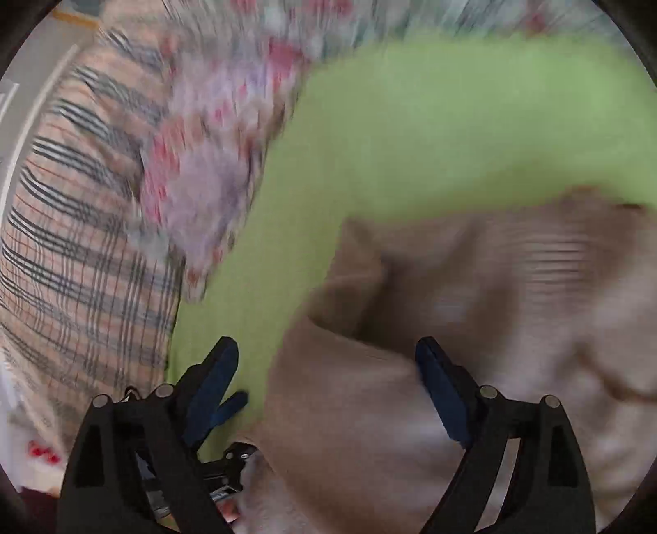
(1) How far apart, point to point, are the surface at (x=504, y=189) and the surface at (x=123, y=202)?
Solution: It comes to 55.1 cm.
(2) What's the z-distance of the surface at (x=504, y=189) from the camera?
Solution: Roughly 11.9 cm.
(3) Distance, the surface at (x=126, y=381) to the surface at (x=491, y=402)?
Solution: It comes to 59.6 cm.
